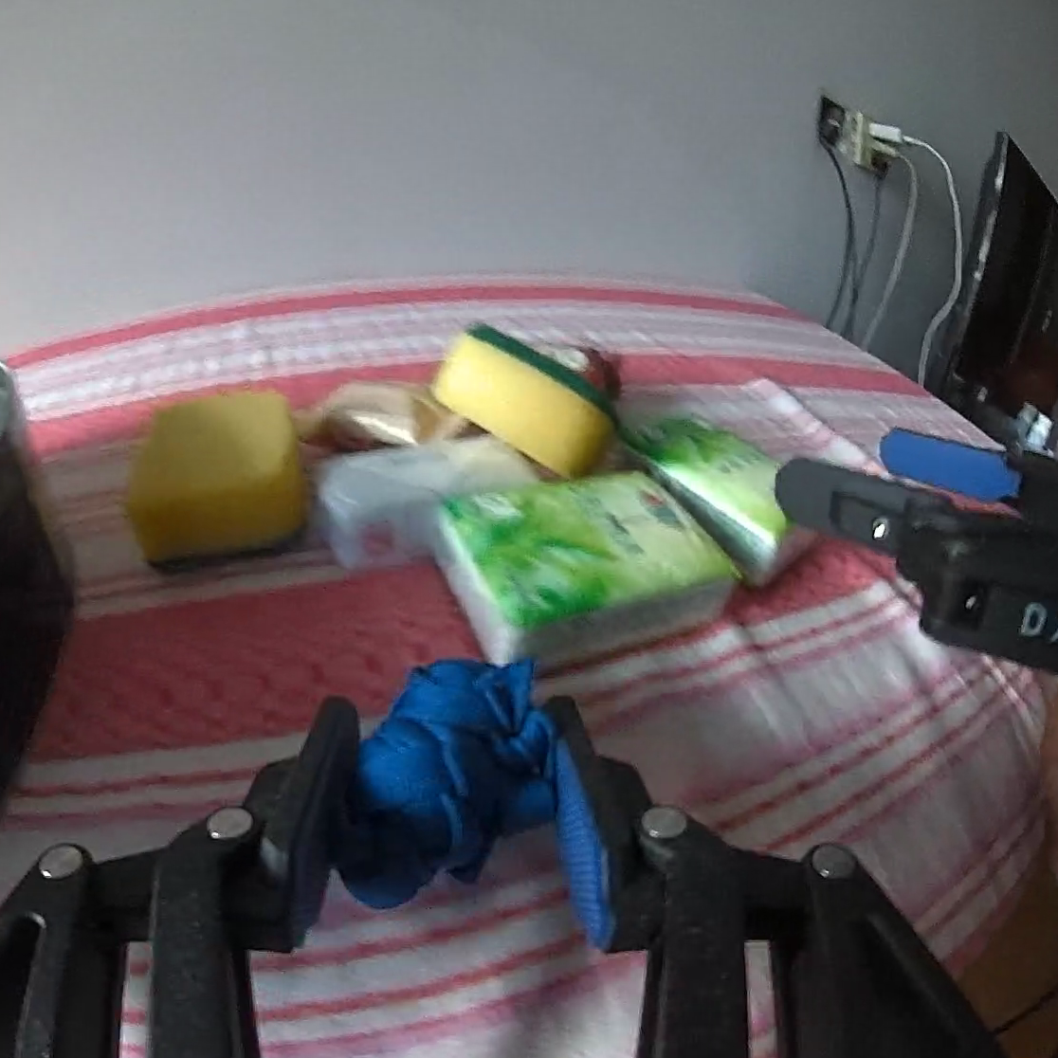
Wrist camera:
Suppose a robot labels objects in order along a horizontal pass, and the white pack gets an earlier label than the yellow sponge seen at (218, 480). Did it start at the right or left? right
A person stands opposite the camera, facing it. Is 'reach left from the yellow-green scouring sponge seen at (526, 399)' the right advice for getting the yellow sponge seen at (218, 480)? no
